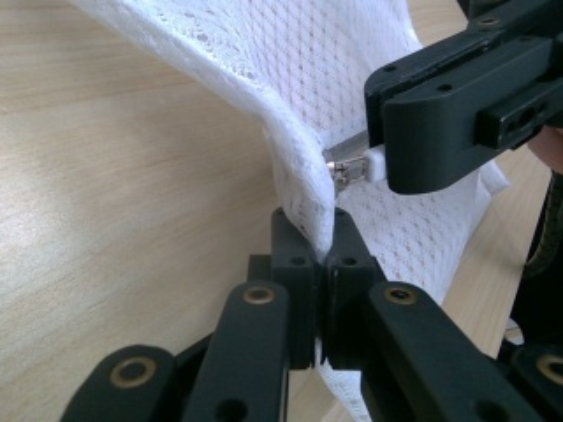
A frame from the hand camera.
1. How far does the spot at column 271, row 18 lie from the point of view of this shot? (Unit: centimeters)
The spot at column 271, row 18 sits about 15.1 centimeters away.
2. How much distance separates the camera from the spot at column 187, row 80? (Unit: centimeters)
Around 14.0 centimeters.
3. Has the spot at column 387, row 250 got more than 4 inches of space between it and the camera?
Yes
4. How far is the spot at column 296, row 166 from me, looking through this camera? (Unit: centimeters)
Maybe 8.9 centimeters.
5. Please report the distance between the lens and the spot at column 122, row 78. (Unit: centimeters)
The depth is 12.2 centimeters.
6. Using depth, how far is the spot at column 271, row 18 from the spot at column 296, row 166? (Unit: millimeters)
90 millimeters
